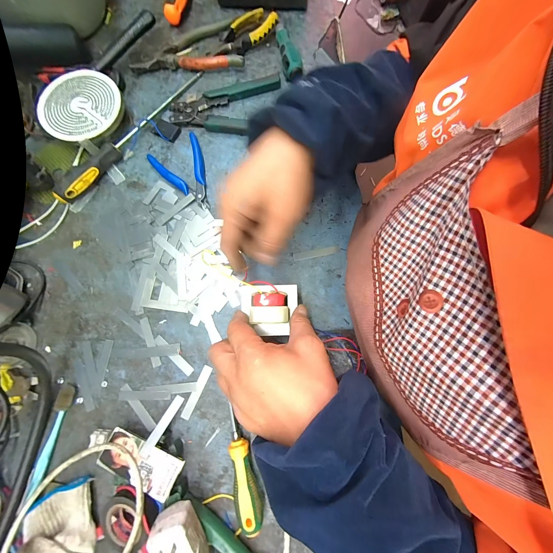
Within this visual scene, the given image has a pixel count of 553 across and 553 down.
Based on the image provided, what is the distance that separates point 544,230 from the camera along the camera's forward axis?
150mm

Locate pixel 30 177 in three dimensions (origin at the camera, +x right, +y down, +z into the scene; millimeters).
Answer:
(-340, -136, 340)

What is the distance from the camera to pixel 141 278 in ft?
1.138

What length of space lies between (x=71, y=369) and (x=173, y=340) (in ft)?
0.450

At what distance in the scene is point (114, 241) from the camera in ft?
1.173

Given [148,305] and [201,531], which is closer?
[201,531]

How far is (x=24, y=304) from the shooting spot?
0.324m

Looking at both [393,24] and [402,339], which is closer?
[402,339]

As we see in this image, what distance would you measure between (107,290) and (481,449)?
426 millimetres

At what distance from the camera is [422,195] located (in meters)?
0.204

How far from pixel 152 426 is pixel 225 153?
394mm

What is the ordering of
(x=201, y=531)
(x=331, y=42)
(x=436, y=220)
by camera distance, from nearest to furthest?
(x=436, y=220), (x=201, y=531), (x=331, y=42)

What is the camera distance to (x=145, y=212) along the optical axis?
14.34 inches

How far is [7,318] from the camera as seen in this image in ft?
0.985

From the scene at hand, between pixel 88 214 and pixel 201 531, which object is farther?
pixel 88 214

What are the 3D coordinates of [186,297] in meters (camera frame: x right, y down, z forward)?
(-0.122, 0.028, 0.337)

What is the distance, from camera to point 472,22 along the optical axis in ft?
0.559

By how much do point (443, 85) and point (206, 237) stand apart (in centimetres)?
29.8

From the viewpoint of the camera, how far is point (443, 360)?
175 millimetres

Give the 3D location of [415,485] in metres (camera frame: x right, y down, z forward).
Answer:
(0.099, 0.149, 0.175)

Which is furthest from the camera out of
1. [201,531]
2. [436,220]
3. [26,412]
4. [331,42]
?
[331,42]

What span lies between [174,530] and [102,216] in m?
0.391

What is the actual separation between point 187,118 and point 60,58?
0.250m
